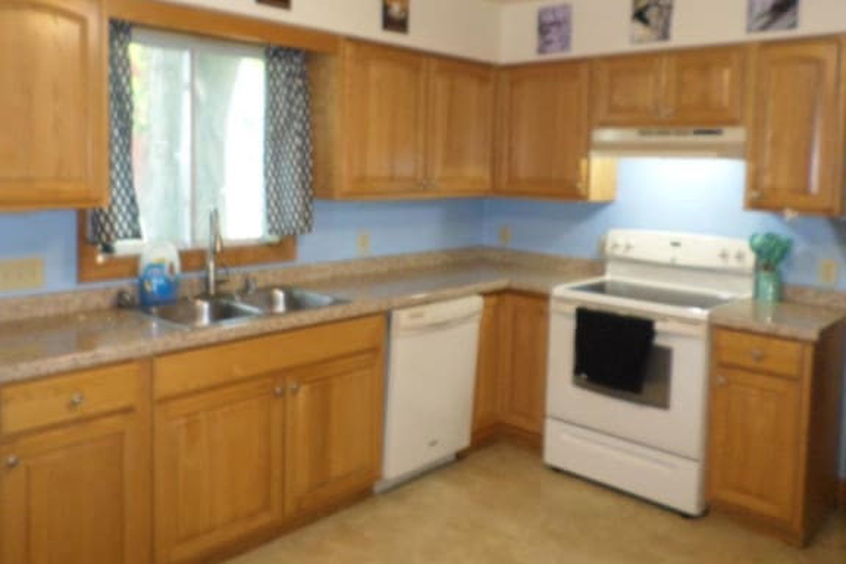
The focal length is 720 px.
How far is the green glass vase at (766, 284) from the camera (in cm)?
336.3
